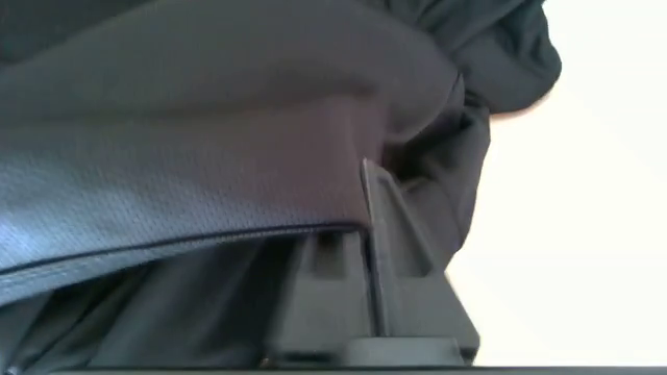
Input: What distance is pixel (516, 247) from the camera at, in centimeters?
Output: around 21.6 cm
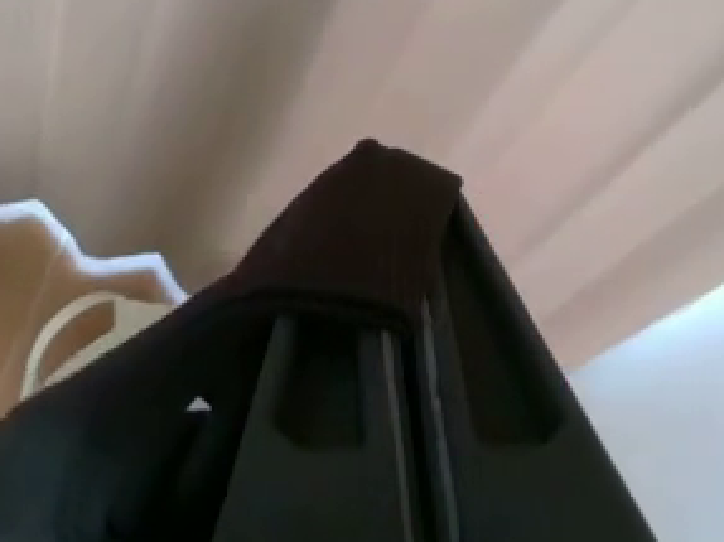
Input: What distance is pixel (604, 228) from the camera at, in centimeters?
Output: around 101.6 cm
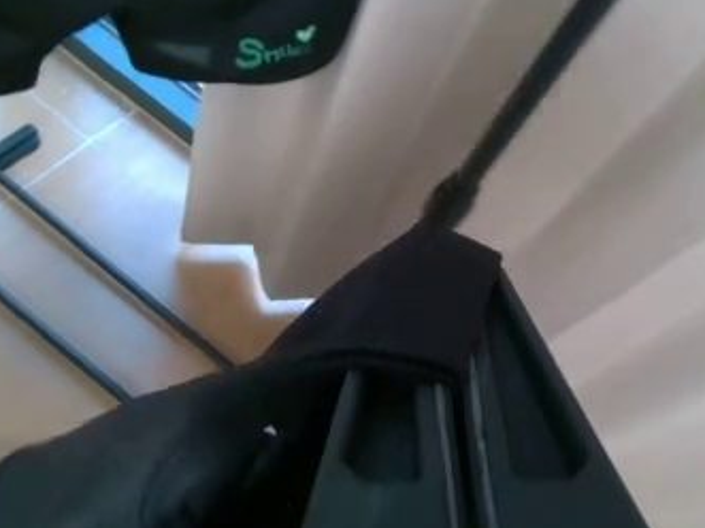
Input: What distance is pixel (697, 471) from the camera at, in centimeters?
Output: around 95.3 cm
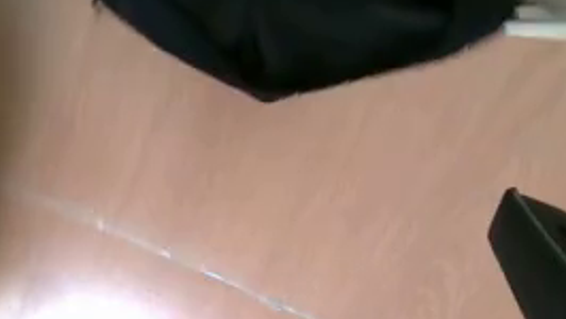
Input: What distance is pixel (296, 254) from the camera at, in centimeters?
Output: around 62.4 cm
